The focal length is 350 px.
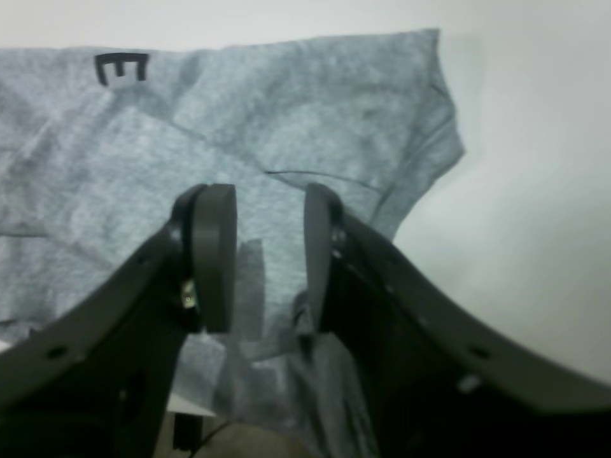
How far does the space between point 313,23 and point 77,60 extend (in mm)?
140

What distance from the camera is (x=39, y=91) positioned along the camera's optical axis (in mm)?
198

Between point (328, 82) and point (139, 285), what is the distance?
15.1 centimetres

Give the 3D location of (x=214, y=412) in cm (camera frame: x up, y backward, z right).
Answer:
(-9.7, -18.2, -4.9)

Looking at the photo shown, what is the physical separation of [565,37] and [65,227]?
11.94 inches

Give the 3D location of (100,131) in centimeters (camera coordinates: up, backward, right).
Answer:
(5.7, -19.8, -12.0)

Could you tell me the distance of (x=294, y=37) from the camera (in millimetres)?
205

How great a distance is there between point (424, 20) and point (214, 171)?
0.490 ft

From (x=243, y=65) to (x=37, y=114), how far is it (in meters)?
0.127

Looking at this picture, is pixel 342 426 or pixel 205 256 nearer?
pixel 205 256

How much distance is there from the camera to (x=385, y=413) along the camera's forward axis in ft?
0.244

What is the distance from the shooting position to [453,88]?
20.4 centimetres

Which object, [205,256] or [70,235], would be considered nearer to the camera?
[205,256]

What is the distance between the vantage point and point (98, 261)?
197 millimetres

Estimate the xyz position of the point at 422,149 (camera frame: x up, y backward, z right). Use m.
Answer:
(0.044, -0.196, 0.065)

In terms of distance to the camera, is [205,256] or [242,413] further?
[242,413]

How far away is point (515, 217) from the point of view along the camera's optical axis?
201mm

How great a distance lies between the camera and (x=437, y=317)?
6.2 centimetres

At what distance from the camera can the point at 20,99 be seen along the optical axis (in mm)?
198

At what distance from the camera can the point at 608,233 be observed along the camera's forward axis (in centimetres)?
20.0

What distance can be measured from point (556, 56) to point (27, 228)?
0.319 meters
